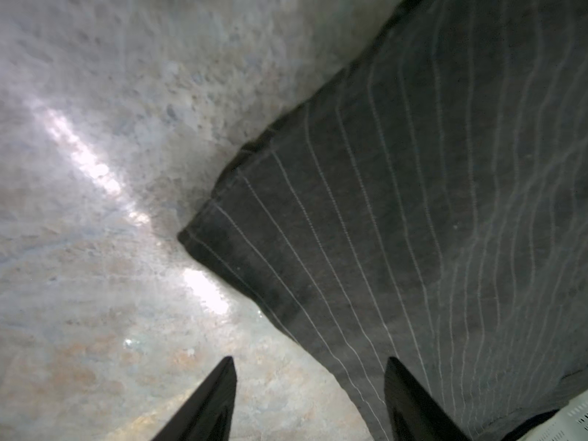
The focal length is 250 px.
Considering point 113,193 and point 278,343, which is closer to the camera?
point 113,193

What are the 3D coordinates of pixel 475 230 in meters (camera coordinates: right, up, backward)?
(0.083, -0.004, -0.108)

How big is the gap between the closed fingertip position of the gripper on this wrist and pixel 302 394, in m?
0.095

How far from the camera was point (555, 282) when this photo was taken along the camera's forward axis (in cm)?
18.2

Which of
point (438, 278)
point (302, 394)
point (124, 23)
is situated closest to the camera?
point (124, 23)

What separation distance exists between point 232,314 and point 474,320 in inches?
6.81

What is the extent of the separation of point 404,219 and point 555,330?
288mm

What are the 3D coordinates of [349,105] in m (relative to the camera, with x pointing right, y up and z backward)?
(0.017, 0.033, -0.077)

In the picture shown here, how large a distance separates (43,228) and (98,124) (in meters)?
0.035

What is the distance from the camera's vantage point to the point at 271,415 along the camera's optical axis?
0.170m

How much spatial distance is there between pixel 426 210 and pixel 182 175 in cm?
9.1

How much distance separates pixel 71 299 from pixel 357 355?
0.461ft

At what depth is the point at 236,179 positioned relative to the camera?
8.1 cm

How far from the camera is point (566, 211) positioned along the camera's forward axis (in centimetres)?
13.3

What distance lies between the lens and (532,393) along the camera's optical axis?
32.3 centimetres

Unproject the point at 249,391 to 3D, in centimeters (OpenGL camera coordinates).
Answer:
(-2.6, -9.5, -14.7)

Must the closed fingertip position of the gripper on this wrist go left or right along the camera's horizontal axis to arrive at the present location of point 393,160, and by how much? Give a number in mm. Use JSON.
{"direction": "right", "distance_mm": 29}

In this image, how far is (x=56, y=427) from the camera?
12.0cm

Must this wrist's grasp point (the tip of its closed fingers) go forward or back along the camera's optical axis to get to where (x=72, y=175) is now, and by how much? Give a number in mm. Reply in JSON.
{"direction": "back", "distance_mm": 21}

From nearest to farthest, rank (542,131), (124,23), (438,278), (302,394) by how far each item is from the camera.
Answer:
1. (124,23)
2. (542,131)
3. (438,278)
4. (302,394)

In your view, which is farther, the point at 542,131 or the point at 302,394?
the point at 302,394

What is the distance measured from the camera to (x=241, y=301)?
0.111m

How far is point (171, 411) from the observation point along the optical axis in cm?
13.8

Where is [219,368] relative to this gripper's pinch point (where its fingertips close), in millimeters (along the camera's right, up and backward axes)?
(-31, 5, 7)

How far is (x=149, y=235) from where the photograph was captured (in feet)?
0.282

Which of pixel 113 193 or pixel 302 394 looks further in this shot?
pixel 302 394
